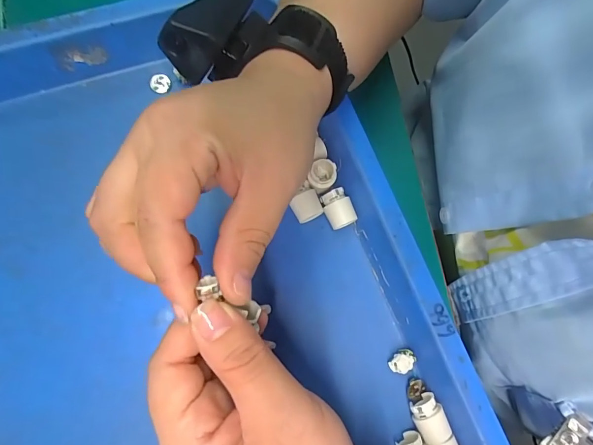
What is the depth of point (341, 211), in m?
0.276
